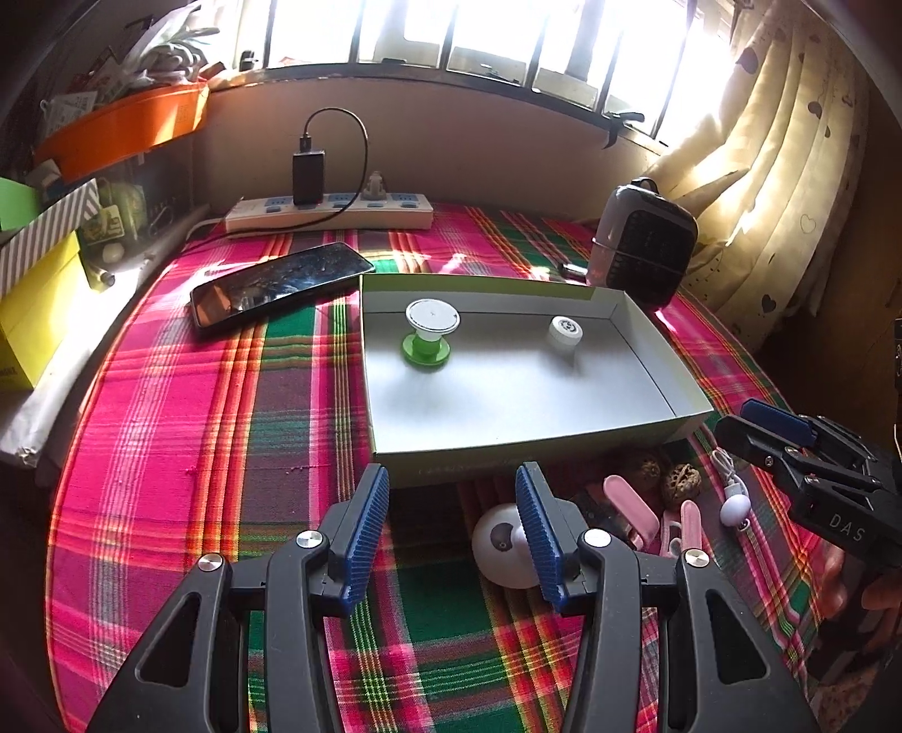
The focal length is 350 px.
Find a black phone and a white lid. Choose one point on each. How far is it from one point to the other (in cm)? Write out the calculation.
Black phone: at (239, 296), depth ≈ 23.4 cm
White lid: at (565, 329), depth ≈ 25.6 cm
Offset across the image ≈ 25.7 cm
Depth offset = 25.6 − 23.4 = 2.2 cm
Distance = √(offset across the image² + depth offset²) = √(25.7² + 2.2²) = 25.8 cm
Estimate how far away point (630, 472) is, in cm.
17.6
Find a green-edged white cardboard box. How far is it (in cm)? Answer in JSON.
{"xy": [505, 400], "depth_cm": 22.1}
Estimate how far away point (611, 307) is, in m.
0.30
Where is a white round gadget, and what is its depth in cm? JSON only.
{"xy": [502, 556], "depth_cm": 13.7}
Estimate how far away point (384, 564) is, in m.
0.14
